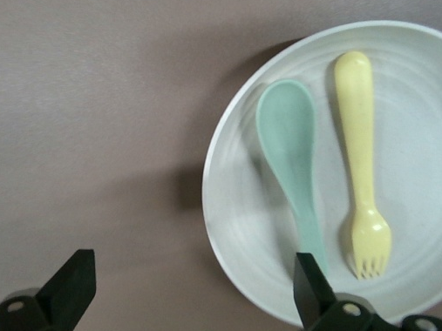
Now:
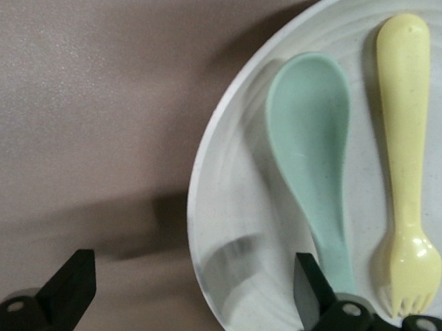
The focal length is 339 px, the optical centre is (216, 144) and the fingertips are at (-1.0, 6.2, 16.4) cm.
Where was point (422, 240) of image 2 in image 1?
[377, 217]
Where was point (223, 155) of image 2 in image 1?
[227, 150]
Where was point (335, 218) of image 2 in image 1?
[307, 196]
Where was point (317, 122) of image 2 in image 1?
[294, 127]
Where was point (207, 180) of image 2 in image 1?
[215, 168]
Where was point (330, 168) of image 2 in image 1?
[304, 160]
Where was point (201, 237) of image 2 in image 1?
[212, 211]
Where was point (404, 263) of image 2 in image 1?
[364, 234]
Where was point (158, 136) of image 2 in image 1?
[180, 136]
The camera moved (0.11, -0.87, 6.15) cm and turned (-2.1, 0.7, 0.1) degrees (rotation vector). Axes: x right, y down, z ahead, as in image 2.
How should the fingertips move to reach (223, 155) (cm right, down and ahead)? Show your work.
Same point in image 1: (227, 150)
Lens distortion: small
Without the rotation = (227, 150) rotated by (2.1, -0.7, -0.1) degrees = (223, 138)
Shift in y = 138 - 155 = -17 px
Pixels from centre = 138 - 144 = -6 px
Depth = (focal length · move down - pixels from centre · move ahead) / shift = (339 · (-0.87) - (-6) · 6.15) / (-17) = (-294.93 - (-36.9)) / (-17) = -258.03 / (-17) = 15.2 cm
Right of the camera = (x - centre x) · depth / focal length = (223 - 216) · 15.2 / 339 = 0.3 cm
Down from the camera = (y - centre y) · depth / focal length = (155 - 144) · 15.2 / 339 = 0.5 cm
Offset = (right, down, depth) - fingertips = (0.3, 0.5, 15.2) - (-1.0, 6.2, 16.4) = (1.3, -5.7, -1.2) cm
Between the fingers? no
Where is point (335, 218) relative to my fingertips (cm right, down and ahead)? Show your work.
Same point in image 1: (307, 196)
Lens distortion: small
Without the rotation = (307, 196) rotated by (2.1, -0.7, -0.1) degrees = (302, 183)
Shift in y = 183 - 218 = -35 px
Pixels from centre = 183 - 144 = 39 px
Depth = (focal length · move down - pixels from centre · move ahead) / shift = (339 · (-0.87) - 39 · 6.15) / (-35) = (-294.93 - 239.85) / (-35) = -534.78 / (-35) = 15.3 cm
Right of the camera = (x - centre x) · depth / focal length = (335 - 216) · 15.3 / 339 = 5.4 cm
Down from the camera = (y - centre y) · depth / focal length = (218 - 144) · 15.3 / 339 = 3.3 cm
Offset = (right, down, depth) - fingertips = (5.4, 3.3, 15.3) - (-1.0, 6.2, 16.4) = (6.4, -2.9, -1.1) cm
Between the fingers? no
